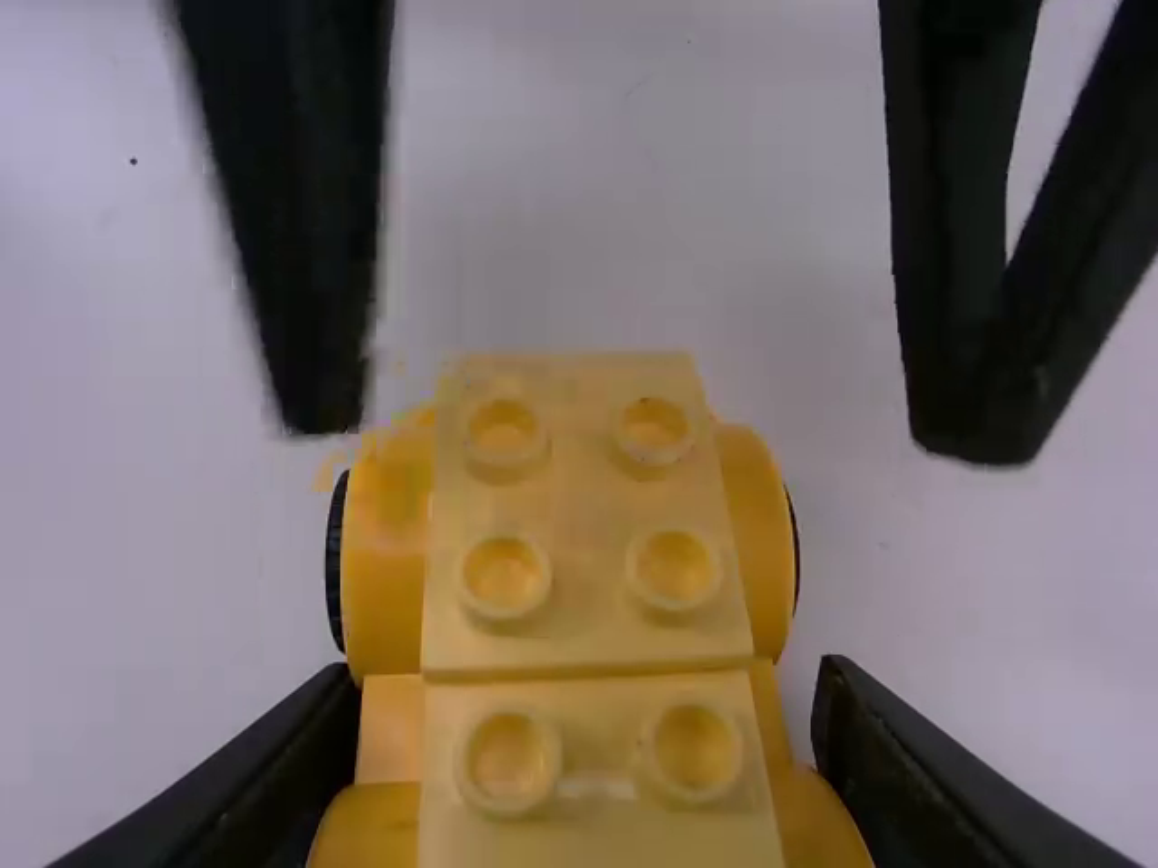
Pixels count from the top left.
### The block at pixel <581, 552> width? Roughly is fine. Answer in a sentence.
I'd estimate 31mm.

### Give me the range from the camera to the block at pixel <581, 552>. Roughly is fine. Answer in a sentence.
The camera is 72mm from the block at pixel <581, 552>.

